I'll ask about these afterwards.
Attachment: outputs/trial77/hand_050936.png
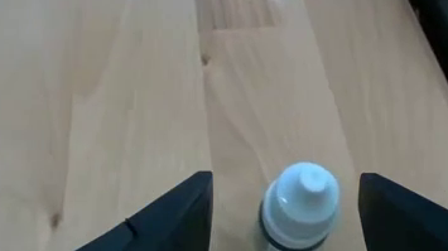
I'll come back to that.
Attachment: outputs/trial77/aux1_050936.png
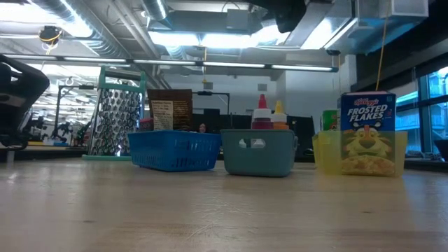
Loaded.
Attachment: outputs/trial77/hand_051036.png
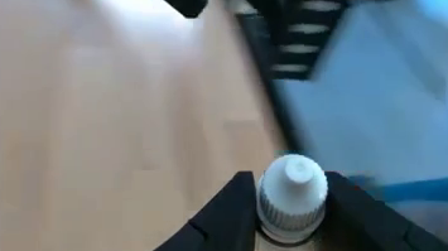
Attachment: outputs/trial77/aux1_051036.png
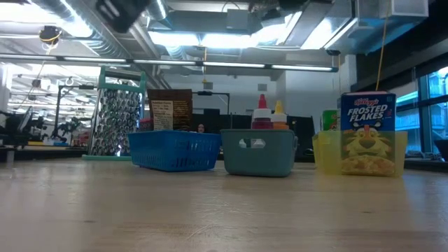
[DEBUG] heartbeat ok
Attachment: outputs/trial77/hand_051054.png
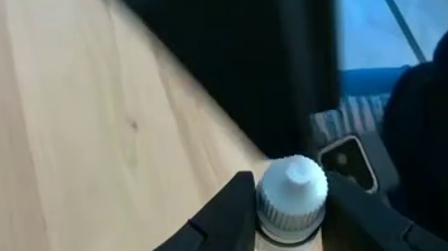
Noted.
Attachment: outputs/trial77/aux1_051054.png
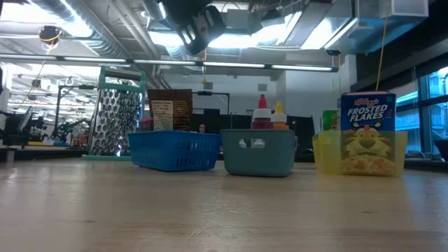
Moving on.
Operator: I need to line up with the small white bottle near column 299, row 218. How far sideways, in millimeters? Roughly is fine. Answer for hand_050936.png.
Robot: Right 2 mm.
